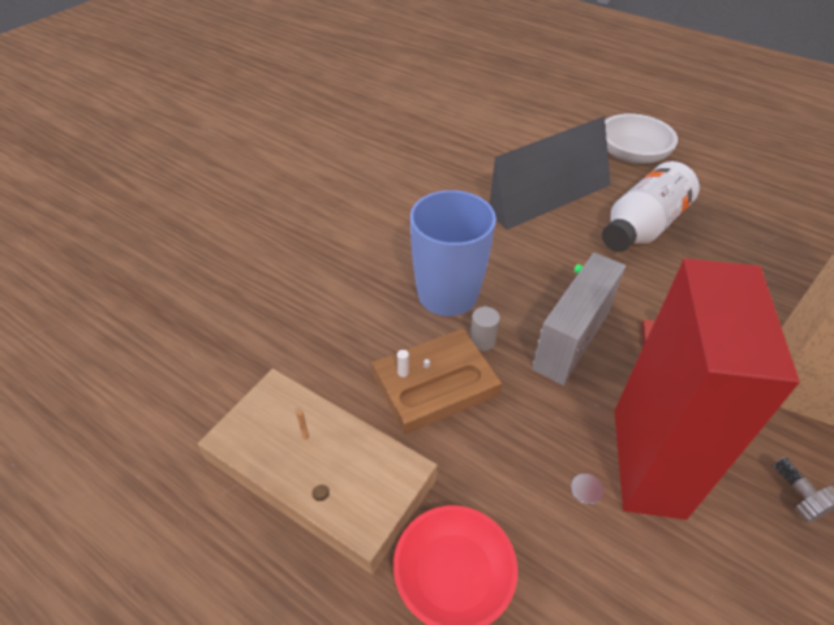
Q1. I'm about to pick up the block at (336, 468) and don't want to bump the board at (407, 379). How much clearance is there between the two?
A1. 19 mm

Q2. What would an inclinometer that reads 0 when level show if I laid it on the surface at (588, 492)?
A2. 0 degrees

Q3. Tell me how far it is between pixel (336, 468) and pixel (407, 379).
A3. 94 mm

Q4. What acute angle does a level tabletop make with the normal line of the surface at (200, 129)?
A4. 90 degrees

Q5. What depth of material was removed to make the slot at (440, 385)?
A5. 7 mm

